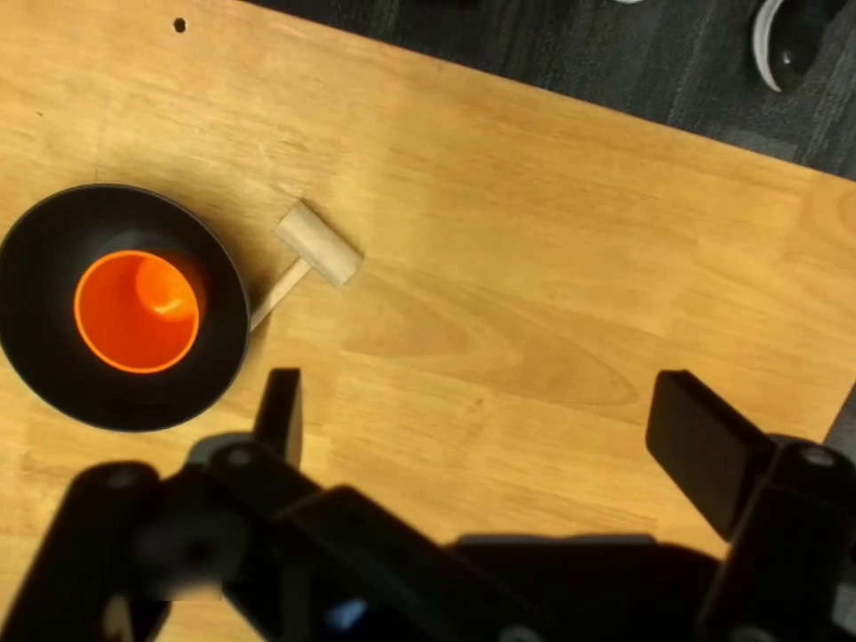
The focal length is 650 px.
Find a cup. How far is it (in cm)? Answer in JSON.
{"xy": [137, 313], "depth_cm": 48.4}
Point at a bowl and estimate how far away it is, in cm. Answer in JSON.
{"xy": [39, 338], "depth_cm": 48.2}
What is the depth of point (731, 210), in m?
0.47
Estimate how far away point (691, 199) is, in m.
0.47
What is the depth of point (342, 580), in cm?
8.4
